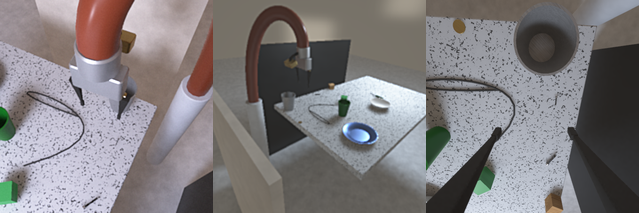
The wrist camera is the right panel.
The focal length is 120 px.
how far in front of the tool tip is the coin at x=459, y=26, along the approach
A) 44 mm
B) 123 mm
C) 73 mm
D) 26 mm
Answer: B
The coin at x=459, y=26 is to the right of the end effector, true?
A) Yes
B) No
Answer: B
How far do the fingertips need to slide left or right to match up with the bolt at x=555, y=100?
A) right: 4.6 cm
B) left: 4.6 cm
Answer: A
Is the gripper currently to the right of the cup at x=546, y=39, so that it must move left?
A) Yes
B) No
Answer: B
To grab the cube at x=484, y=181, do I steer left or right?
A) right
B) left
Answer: B
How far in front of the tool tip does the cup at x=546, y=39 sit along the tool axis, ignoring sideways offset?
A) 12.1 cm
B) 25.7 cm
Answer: A
